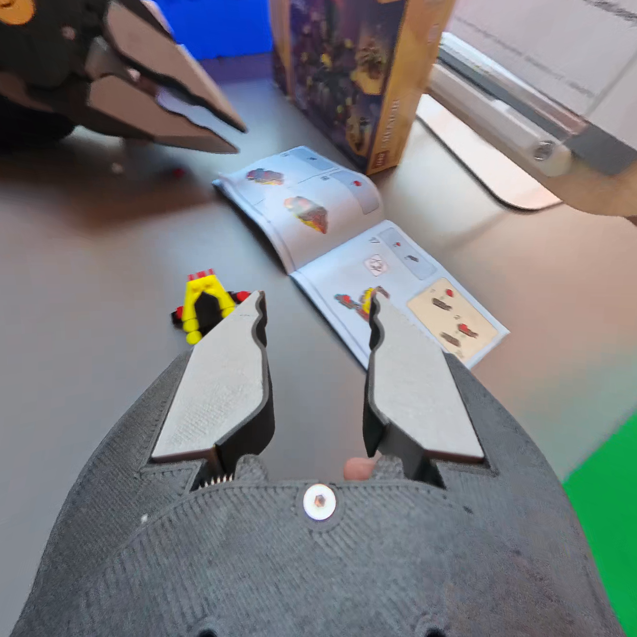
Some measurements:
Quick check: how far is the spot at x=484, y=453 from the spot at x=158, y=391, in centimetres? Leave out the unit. 8.6
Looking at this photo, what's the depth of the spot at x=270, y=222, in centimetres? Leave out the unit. 20.4
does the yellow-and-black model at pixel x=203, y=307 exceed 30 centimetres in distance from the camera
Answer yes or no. No
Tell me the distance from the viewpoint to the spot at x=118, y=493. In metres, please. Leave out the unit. 0.054
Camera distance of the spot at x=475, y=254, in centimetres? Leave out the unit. 22.8
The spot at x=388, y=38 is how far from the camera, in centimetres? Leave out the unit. 17.9
